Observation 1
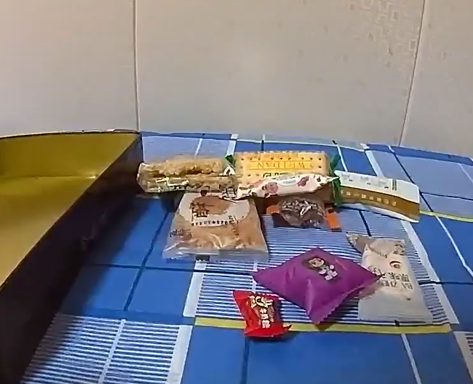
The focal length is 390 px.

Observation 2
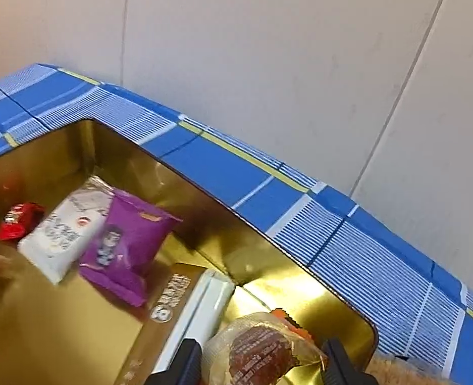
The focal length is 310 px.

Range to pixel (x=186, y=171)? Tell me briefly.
Estimated at 0.286m.
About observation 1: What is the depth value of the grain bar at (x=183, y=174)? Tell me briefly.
0.322m or so.
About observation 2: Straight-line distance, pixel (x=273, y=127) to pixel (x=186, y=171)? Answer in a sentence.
The distance is about 0.115m.
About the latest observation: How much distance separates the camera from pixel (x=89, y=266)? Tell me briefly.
About 0.176m from the camera.
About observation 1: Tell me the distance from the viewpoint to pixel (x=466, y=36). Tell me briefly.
Somewhere near 0.473m.
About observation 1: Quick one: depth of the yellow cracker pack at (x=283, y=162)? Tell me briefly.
Roughly 0.357m from the viewpoint.
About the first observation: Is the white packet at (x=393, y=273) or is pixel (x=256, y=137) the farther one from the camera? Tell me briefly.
Pixel (x=256, y=137), I'd say.
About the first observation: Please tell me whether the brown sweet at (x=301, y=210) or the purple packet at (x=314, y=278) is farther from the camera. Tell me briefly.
Farther: the brown sweet
